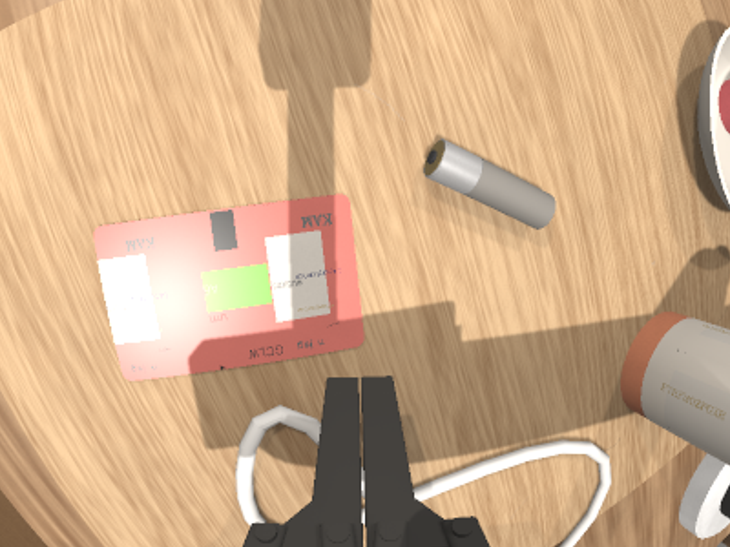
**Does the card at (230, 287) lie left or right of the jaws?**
left

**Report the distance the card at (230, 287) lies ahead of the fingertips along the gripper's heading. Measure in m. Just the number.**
0.028

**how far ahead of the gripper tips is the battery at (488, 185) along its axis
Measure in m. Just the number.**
0.045

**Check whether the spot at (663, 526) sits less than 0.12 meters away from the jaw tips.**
no

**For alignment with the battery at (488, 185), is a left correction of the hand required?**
no

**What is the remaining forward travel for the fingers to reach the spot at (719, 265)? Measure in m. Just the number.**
0.083

